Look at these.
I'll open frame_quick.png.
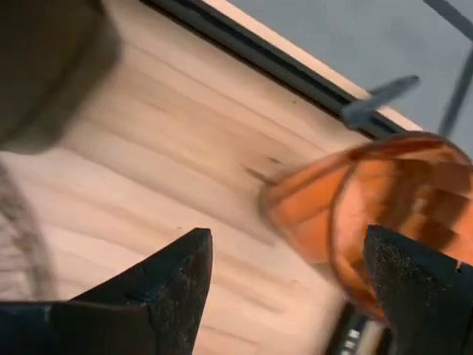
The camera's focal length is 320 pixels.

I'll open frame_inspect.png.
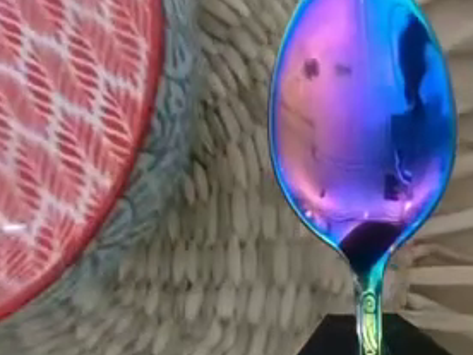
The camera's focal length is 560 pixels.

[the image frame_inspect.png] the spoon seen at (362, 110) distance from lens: 10 cm
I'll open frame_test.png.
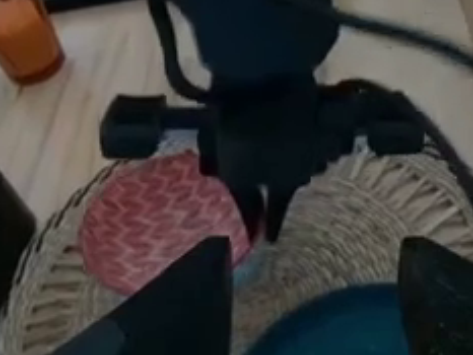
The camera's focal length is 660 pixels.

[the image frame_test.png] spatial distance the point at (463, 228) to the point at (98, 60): 41 cm
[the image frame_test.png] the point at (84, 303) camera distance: 49 cm
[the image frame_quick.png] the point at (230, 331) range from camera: 28 cm
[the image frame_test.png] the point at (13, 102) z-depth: 67 cm
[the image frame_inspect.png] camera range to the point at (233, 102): 16 cm
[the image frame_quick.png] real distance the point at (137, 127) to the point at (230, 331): 19 cm
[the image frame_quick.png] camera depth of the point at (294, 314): 29 cm
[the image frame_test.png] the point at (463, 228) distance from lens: 45 cm
